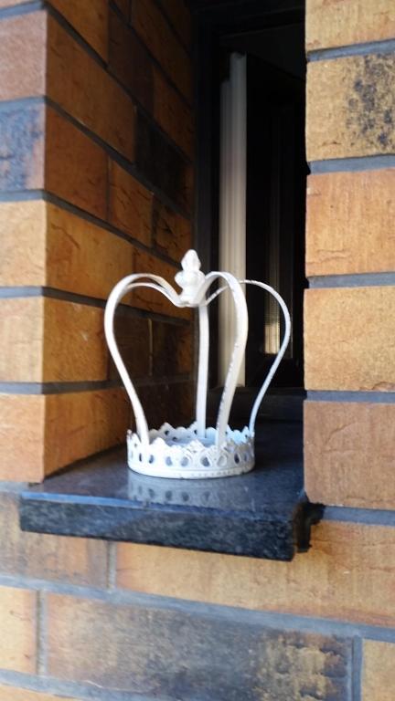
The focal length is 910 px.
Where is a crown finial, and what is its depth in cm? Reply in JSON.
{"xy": [190, 277], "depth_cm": 66.9}
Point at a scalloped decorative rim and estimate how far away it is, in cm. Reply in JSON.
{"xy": [191, 453], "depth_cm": 65.3}
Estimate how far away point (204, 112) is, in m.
0.960
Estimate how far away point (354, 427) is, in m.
0.605
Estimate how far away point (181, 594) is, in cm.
65.3
